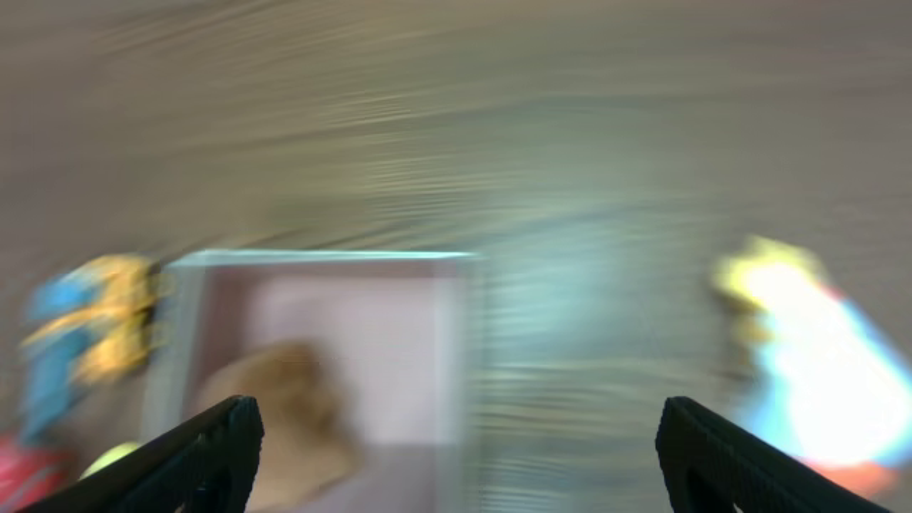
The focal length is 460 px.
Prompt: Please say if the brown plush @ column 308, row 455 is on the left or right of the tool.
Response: left

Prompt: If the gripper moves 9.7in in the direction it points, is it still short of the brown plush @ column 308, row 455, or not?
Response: no

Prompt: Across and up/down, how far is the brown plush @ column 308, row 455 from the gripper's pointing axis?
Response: 3.7in to the left, then 6.7in down

